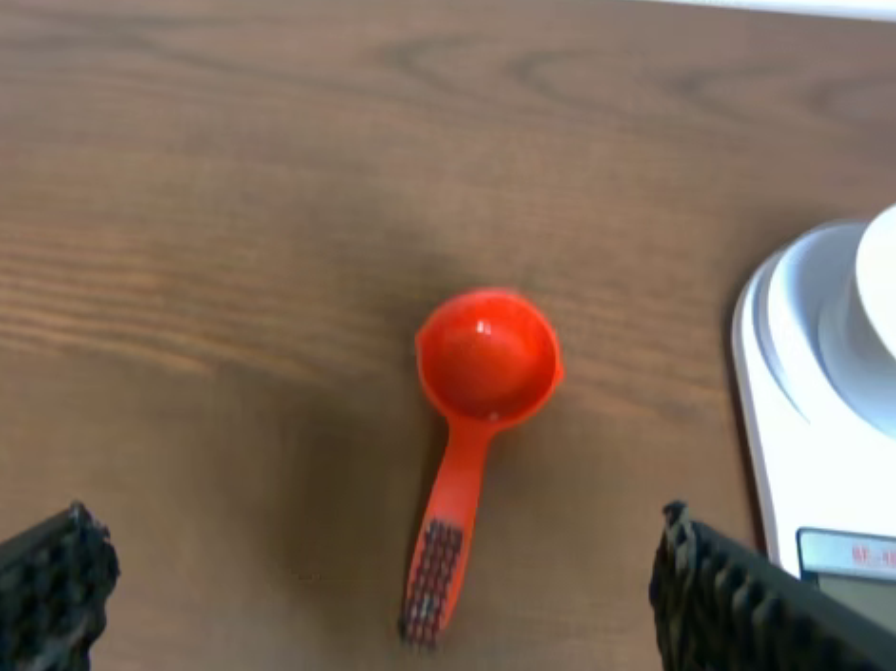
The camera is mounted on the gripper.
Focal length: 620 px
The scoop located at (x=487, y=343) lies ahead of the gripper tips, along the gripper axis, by 7.6 in.
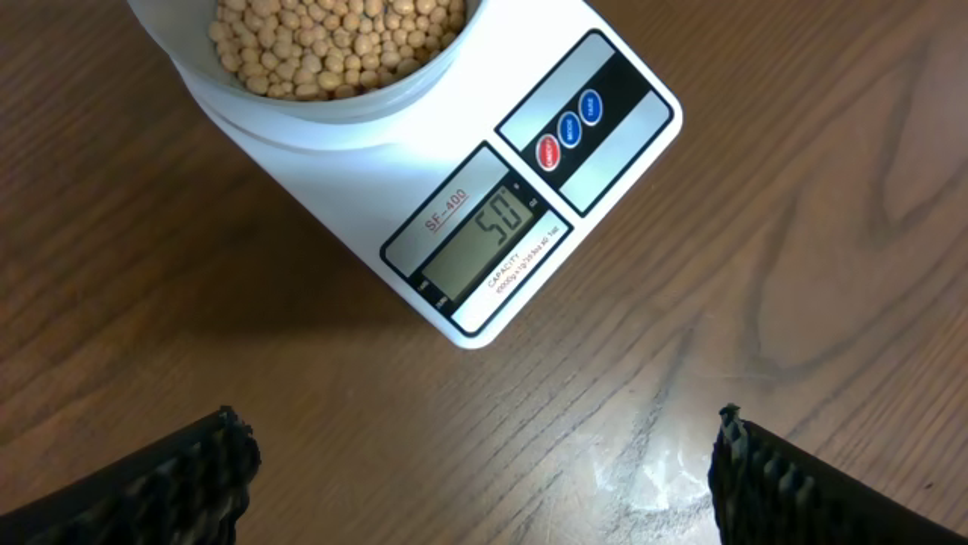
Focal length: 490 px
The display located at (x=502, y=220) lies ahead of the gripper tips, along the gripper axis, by 5.2 in.
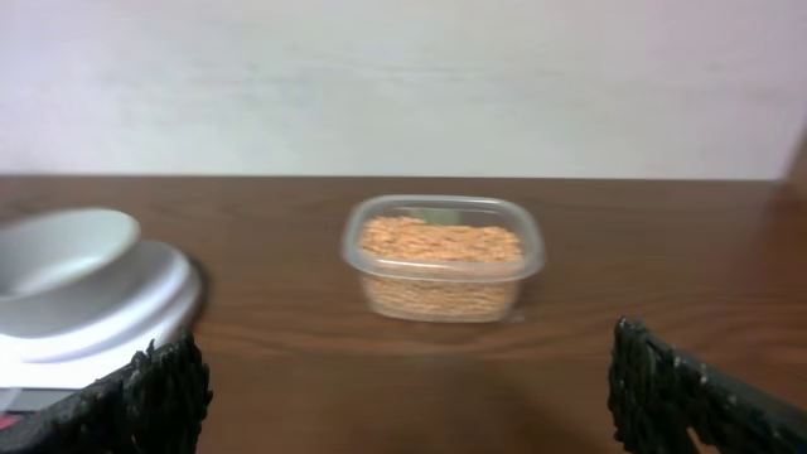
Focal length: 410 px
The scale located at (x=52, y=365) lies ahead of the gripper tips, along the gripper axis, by 5.7 in.
